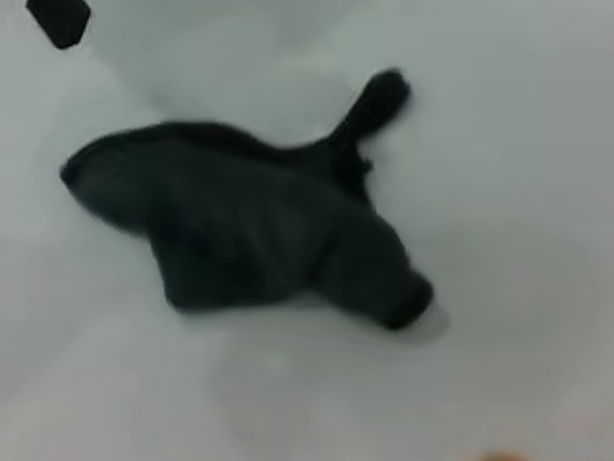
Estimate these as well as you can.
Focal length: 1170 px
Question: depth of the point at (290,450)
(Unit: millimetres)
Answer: 363

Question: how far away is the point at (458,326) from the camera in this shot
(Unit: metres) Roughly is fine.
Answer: 0.38

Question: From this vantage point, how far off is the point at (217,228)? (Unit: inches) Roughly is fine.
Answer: 16

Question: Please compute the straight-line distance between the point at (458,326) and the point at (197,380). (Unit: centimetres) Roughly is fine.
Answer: 9

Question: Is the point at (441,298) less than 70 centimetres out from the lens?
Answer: yes

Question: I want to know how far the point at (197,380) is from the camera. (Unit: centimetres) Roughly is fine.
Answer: 39

